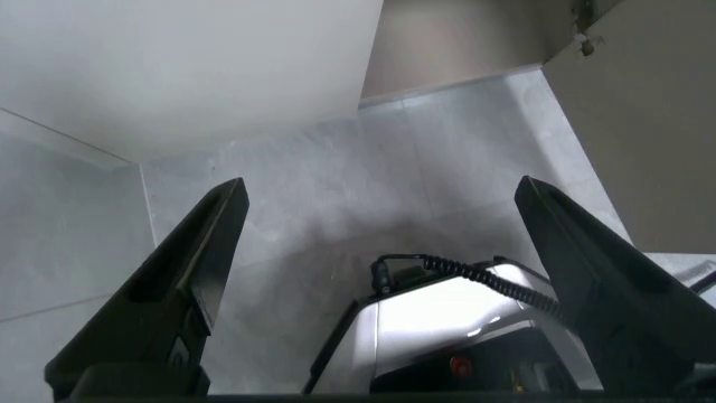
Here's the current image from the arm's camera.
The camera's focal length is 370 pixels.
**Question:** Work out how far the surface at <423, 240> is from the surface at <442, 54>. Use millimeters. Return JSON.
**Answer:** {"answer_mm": 356}

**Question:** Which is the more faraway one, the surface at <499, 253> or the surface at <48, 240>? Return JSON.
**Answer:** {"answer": "surface at <499, 253>"}

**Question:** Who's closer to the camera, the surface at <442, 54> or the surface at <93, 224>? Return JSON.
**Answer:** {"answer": "surface at <93, 224>"}

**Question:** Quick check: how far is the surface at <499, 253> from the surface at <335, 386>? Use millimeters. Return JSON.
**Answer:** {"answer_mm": 451}

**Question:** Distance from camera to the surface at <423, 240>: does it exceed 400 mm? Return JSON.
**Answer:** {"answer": true}

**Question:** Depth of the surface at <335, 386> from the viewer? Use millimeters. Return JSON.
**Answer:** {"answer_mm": 491}

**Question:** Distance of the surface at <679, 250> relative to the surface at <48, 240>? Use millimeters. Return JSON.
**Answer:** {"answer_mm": 906}

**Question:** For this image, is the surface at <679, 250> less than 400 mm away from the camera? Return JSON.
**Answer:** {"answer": false}

